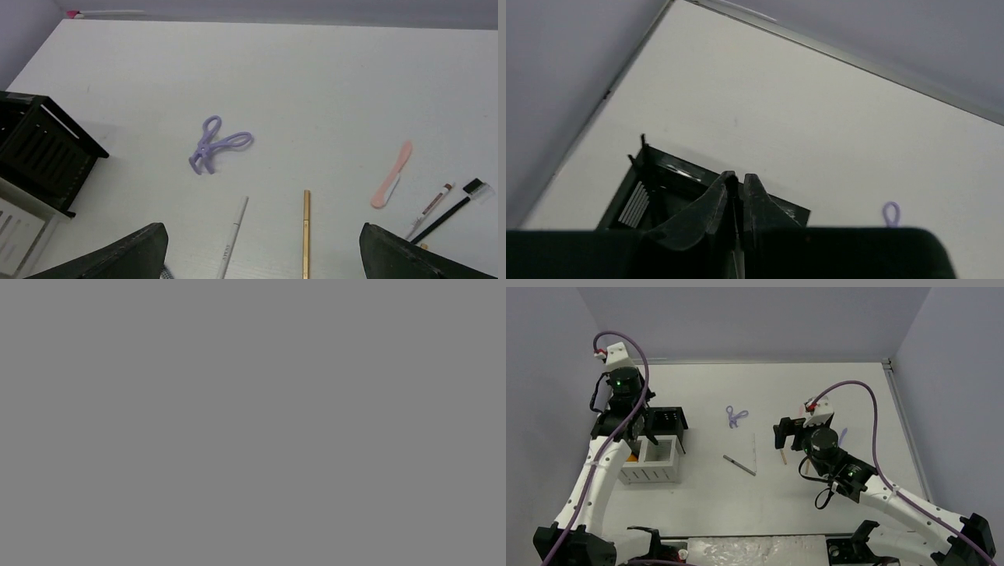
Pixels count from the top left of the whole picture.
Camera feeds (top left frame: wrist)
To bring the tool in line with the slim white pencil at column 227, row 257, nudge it left.
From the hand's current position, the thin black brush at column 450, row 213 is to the right.
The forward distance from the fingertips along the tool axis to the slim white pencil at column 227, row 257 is 10.2 centimetres.
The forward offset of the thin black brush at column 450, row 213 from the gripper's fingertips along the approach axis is 12.8 centimetres.
